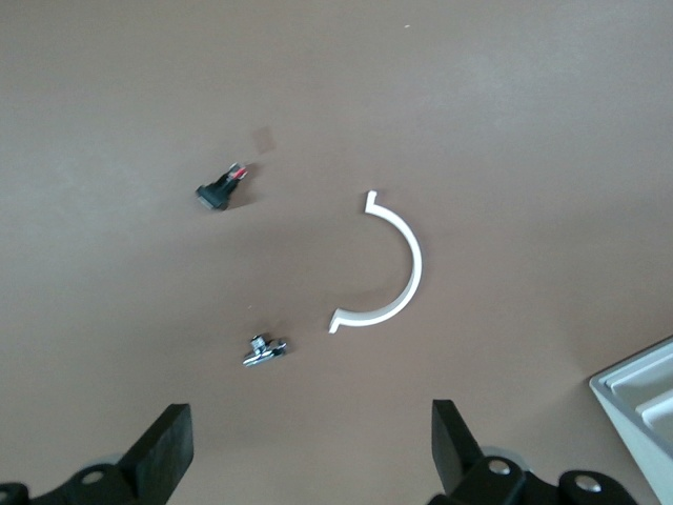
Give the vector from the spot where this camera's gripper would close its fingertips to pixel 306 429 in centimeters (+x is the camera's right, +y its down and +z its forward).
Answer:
(-3.9, 19.4, 43.9)

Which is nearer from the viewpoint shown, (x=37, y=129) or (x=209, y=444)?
(x=37, y=129)

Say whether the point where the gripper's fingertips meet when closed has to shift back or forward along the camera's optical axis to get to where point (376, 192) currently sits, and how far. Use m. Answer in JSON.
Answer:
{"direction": "forward", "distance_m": 0.350}

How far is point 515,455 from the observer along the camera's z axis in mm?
597

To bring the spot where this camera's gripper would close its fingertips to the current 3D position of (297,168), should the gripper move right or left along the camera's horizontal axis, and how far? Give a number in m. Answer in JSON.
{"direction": "left", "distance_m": 0.043}

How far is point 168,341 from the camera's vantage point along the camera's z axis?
58.0cm

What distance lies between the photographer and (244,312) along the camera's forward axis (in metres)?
0.563

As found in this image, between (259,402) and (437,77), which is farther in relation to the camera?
(259,402)

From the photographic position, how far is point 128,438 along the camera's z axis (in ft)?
2.041

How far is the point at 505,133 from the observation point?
49.0 cm

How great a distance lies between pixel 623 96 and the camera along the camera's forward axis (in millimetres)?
473

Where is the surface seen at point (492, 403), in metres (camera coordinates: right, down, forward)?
(0.218, 0.209, 0.578)

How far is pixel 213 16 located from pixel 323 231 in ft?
0.939

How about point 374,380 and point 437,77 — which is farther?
point 374,380

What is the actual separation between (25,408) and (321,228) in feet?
1.767

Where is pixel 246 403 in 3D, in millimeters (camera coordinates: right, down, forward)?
(-137, 216, 598)

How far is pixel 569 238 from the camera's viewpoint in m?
0.516

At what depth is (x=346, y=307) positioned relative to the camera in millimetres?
553

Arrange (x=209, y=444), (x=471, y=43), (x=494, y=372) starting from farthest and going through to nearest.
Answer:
(x=209, y=444)
(x=494, y=372)
(x=471, y=43)

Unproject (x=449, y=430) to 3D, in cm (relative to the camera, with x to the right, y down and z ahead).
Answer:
(3.4, 5.4, 12.6)

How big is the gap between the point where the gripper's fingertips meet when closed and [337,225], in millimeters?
377

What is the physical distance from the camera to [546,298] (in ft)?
1.760

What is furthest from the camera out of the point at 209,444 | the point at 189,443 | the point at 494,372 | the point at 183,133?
the point at 209,444

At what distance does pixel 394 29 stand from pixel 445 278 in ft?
1.011

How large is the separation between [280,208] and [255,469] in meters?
0.407

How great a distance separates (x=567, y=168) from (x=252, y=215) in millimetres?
397

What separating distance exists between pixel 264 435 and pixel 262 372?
0.104m
